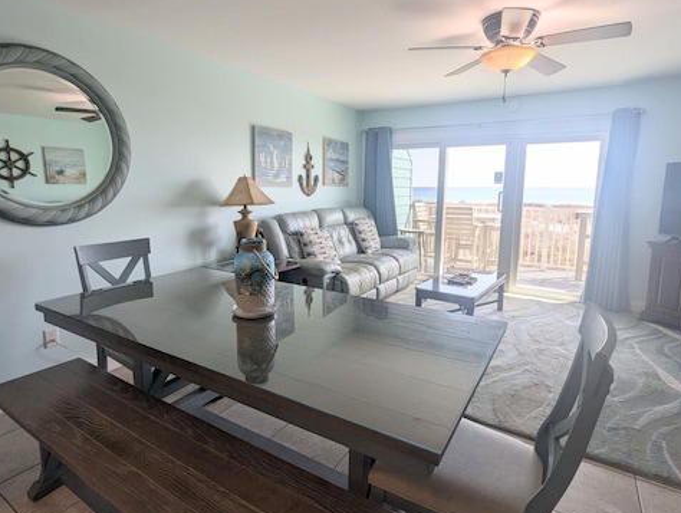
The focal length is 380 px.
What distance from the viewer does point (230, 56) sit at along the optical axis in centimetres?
297

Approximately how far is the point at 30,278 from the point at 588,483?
302cm

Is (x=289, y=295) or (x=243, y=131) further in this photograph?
(x=243, y=131)

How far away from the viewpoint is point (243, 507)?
1.04 m

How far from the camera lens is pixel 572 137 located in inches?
164

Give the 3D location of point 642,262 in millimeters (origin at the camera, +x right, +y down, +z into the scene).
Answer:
(3063, 44, 3986)

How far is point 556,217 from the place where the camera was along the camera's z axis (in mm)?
4578

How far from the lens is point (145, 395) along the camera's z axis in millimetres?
1525

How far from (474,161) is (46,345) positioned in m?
4.55

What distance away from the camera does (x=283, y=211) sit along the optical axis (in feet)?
13.7

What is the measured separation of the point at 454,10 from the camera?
2144mm

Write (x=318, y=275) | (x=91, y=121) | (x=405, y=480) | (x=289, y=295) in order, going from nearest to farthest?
(x=405, y=480), (x=289, y=295), (x=91, y=121), (x=318, y=275)

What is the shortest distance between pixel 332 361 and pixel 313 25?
2.14m

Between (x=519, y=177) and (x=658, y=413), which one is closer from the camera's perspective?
(x=658, y=413)

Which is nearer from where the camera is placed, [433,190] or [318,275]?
[318,275]

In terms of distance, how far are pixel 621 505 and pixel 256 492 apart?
1516mm

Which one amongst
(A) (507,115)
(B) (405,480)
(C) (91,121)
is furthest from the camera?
(A) (507,115)

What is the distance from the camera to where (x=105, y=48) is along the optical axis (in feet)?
7.73

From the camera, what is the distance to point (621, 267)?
13.1 ft

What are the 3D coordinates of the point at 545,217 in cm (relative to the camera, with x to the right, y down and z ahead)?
(243, -48, 462)

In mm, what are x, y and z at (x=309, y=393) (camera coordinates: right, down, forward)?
(-83, 356, 1034)

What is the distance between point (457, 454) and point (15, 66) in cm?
277

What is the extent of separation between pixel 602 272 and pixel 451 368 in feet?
12.1
